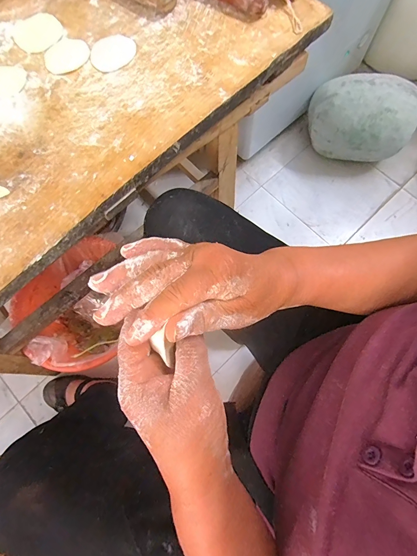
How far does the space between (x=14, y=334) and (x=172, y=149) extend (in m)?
0.415

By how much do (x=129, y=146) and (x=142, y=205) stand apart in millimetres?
557

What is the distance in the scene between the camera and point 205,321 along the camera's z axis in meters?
0.225

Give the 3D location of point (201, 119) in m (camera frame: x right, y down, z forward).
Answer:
(-0.009, -0.211, 0.413)

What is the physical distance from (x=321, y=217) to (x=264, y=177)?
0.694 ft

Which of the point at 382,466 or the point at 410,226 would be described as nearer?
the point at 382,466

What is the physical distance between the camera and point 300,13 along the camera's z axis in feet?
1.495

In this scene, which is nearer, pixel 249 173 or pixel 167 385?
pixel 167 385

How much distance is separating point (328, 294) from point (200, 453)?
0.173m

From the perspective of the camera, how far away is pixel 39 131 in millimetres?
413

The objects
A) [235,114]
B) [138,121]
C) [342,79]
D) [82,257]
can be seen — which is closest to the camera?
[138,121]

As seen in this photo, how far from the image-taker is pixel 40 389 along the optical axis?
787 mm

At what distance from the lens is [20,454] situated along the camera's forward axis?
0.351 meters

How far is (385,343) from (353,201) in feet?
2.515

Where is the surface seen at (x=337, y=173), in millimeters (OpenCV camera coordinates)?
(391, -317, 948)

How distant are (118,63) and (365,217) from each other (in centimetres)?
75.0

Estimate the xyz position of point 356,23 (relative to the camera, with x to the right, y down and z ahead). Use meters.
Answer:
(0.522, -0.901, 1.101)

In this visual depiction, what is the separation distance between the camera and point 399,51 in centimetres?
111.7

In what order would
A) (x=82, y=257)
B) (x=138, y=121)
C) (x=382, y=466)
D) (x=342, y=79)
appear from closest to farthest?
(x=382, y=466) → (x=138, y=121) → (x=82, y=257) → (x=342, y=79)

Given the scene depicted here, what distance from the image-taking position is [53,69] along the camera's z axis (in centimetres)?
43.9

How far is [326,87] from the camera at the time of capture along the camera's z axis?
0.855 metres

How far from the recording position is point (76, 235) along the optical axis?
39.2cm

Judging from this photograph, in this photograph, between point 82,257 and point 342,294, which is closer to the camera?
point 342,294
